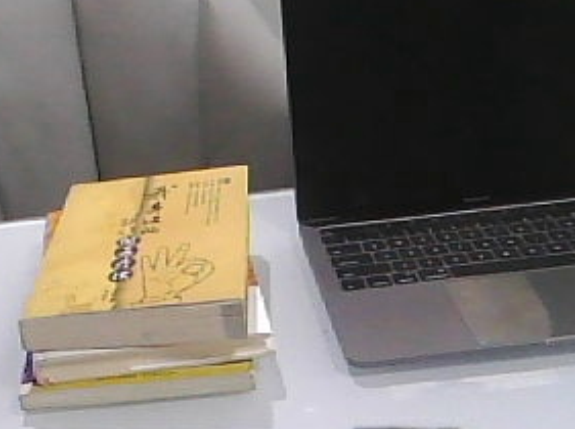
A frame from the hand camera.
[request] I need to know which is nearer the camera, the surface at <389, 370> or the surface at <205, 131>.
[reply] surface at <389, 370>
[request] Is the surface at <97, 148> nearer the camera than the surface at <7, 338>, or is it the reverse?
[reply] surface at <7, 338>
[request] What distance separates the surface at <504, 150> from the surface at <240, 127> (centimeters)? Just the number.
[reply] 36.7
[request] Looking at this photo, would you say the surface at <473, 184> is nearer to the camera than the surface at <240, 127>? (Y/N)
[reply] Y
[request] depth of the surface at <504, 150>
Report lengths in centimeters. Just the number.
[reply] 84.6
